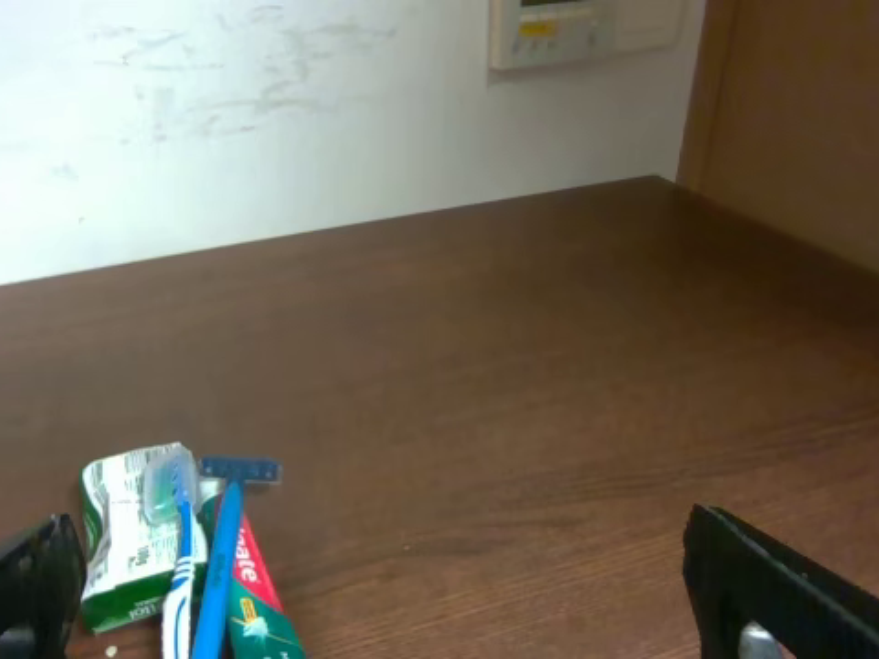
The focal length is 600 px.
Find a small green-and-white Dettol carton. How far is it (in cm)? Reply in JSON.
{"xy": [134, 546], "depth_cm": 26.7}
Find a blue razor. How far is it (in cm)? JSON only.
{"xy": [235, 469], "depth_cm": 30.5}
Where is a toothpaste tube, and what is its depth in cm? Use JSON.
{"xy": [251, 604], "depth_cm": 25.1}
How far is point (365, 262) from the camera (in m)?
0.563
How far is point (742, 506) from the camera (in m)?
0.300
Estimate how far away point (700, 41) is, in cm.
64.5
